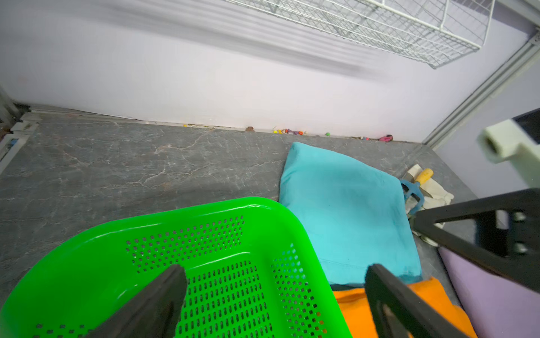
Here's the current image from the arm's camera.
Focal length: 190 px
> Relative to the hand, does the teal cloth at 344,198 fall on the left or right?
Right.
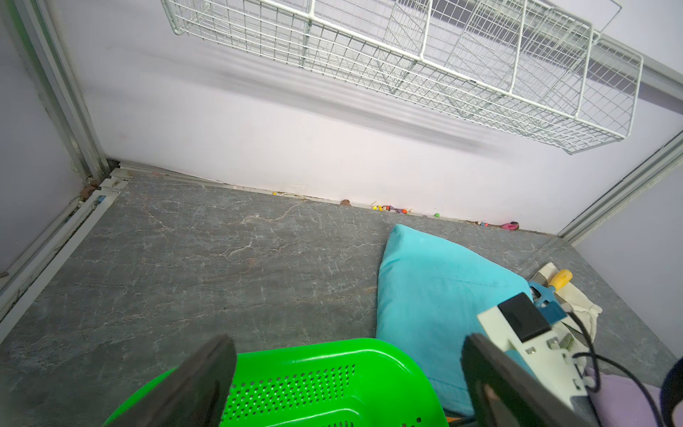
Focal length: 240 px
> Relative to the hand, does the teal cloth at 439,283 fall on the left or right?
Right.
